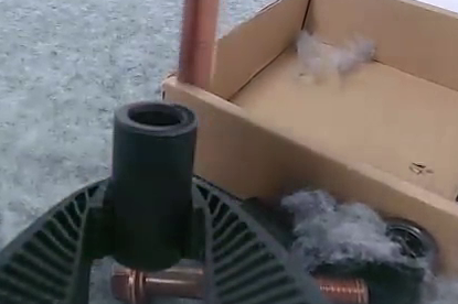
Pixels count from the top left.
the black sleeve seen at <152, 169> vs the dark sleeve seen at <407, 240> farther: dark sleeve
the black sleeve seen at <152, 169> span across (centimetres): 2
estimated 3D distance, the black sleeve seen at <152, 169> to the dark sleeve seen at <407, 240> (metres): 0.09
